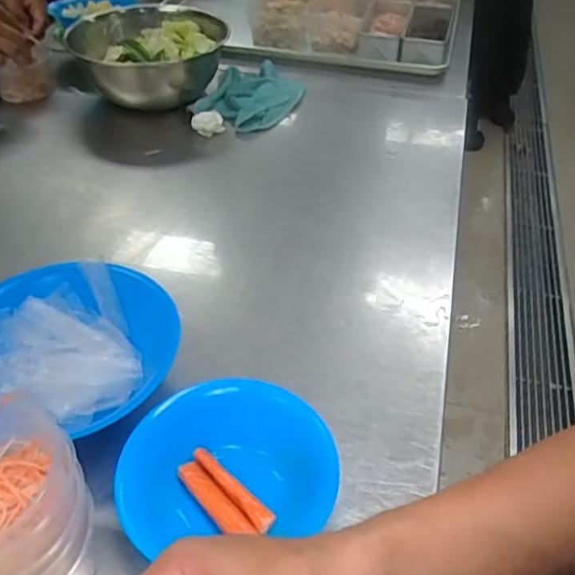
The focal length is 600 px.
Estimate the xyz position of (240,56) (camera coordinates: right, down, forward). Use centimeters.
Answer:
(-8.7, -43.0, 111.2)

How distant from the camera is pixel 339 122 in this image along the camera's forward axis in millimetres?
1012

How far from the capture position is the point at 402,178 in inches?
34.24

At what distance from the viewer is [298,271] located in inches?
29.15

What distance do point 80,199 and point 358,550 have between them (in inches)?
26.65

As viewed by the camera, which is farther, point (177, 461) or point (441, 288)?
point (441, 288)

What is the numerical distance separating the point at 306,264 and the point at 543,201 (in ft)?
6.347

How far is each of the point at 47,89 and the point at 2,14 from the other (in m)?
0.141

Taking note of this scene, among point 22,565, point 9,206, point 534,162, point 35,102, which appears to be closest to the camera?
point 22,565

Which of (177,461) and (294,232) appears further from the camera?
(294,232)

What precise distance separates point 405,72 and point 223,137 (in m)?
0.392

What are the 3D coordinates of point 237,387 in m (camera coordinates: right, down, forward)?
(-0.045, 0.090, 0.536)

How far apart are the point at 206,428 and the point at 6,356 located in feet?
0.675

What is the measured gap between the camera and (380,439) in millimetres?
552

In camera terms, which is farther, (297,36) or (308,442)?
(297,36)

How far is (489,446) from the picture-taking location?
1.551 metres

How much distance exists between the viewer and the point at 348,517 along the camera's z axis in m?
0.501

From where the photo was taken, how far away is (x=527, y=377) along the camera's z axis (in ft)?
5.616

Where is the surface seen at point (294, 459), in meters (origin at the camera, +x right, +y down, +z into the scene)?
(0.006, 0.146, 0.506)

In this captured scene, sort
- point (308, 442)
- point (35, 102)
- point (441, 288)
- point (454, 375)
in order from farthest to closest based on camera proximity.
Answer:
point (454, 375) > point (35, 102) > point (441, 288) > point (308, 442)

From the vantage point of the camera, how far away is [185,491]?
50.0 centimetres

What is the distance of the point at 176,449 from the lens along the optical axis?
0.519 metres

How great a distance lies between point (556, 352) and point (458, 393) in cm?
33.2
